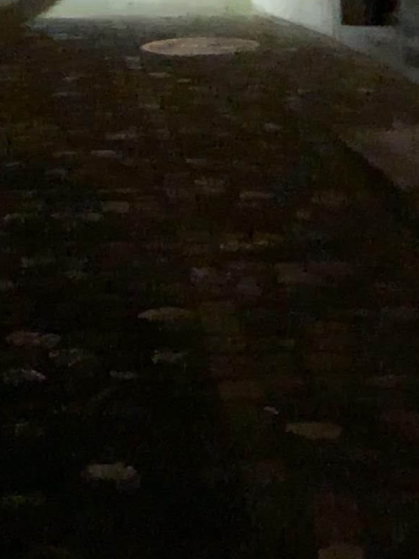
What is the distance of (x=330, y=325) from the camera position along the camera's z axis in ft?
8.81

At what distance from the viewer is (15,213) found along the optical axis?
11.0 feet

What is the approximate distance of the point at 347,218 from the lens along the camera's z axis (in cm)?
335

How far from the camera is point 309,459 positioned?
85.6 inches

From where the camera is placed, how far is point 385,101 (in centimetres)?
490

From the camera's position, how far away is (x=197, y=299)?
2811 millimetres

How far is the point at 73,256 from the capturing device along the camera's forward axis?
3048mm

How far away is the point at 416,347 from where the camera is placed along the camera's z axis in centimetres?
260

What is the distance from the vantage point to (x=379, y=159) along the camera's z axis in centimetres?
382
